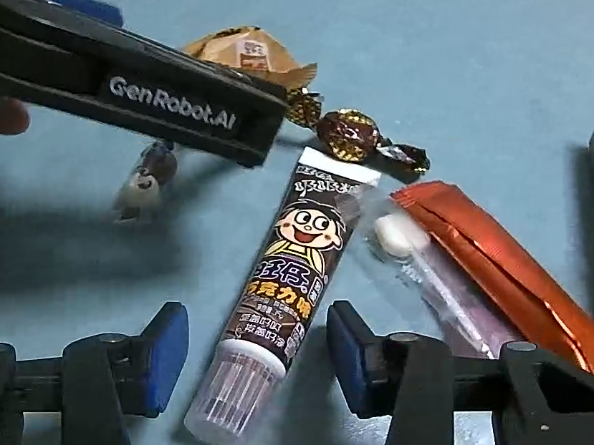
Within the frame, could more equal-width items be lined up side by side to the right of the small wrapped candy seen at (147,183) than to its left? yes
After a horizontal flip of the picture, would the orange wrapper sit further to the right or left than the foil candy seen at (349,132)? left
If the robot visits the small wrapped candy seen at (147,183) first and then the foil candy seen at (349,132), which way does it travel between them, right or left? right
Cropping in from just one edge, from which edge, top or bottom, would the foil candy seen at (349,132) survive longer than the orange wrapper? bottom
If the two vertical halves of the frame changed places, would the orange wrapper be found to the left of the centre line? yes
